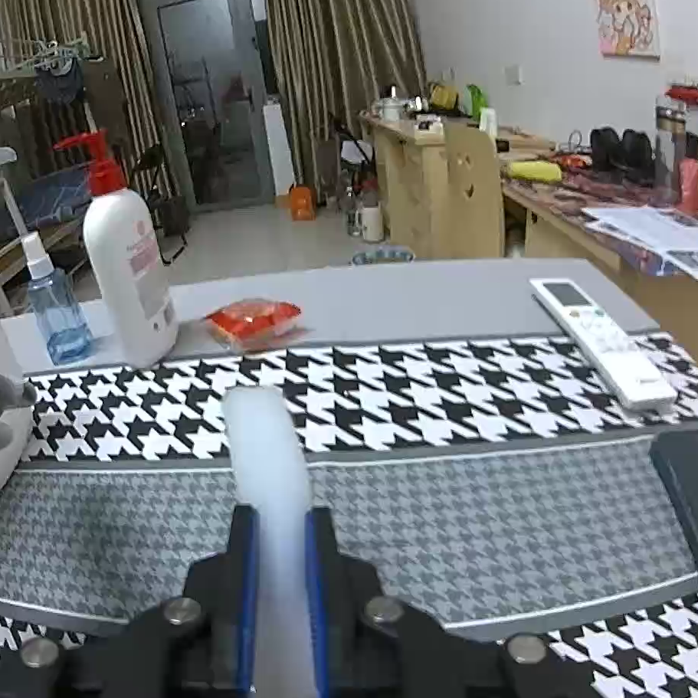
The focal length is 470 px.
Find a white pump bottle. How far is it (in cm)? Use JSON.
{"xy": [127, 276], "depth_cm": 33.9}
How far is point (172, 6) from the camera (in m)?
2.740
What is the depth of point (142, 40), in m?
2.780
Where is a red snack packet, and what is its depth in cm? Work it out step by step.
Pixel: (253, 322)
Endpoints: (210, 326), (299, 319)
Span in pixels = √((299 − 210)² + (326 − 319)²) = 89 px
Actual span ≈ 7.6 cm
Distance from the camera = focal length × actual span ÷ span in pixels = 470 × 7.6 ÷ 89 = 40.1 cm
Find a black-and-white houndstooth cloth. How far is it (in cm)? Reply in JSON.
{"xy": [434, 399], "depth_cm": 30.2}
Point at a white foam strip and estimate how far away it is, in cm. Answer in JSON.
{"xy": [269, 460], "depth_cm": 13.8}
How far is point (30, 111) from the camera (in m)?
3.051
